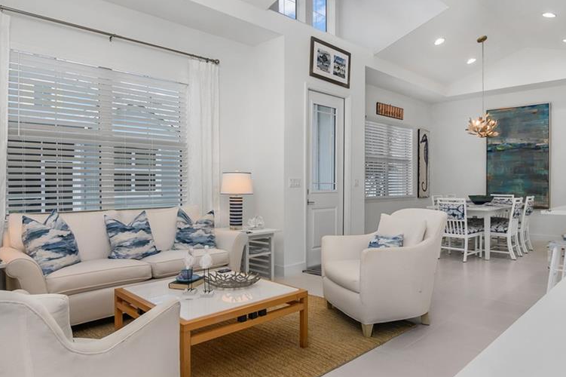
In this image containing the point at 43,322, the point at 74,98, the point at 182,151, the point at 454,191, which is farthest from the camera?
the point at 454,191

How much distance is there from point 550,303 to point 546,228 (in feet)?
25.1

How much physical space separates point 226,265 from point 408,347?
1.82m

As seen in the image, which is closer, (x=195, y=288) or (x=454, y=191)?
(x=195, y=288)

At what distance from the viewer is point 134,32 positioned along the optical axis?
408 centimetres

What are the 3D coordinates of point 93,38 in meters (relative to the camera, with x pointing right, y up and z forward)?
(-1.82, 1.44, 3.82)

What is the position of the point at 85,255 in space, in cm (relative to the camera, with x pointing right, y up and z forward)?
(-169, -57, 342)

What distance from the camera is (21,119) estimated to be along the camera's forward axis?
11.2ft

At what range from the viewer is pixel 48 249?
3008 millimetres

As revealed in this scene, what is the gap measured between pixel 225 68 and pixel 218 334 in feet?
11.5

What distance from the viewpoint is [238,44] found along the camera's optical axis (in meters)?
4.98

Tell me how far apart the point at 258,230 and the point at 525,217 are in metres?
4.48

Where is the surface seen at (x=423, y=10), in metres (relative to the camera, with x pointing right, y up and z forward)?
(2.01, 2.55, 5.66)

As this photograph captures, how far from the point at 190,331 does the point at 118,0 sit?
329cm

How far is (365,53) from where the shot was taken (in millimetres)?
5975

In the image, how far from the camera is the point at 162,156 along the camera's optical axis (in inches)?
172

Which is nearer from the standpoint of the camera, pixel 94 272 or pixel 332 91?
pixel 94 272

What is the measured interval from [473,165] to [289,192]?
5.14m

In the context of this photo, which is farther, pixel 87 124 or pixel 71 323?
pixel 87 124

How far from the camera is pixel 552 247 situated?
3.61 meters

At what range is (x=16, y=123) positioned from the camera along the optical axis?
3386 mm

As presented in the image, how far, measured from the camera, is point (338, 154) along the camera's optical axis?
18.5ft

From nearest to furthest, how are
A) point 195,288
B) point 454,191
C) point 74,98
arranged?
point 195,288
point 74,98
point 454,191
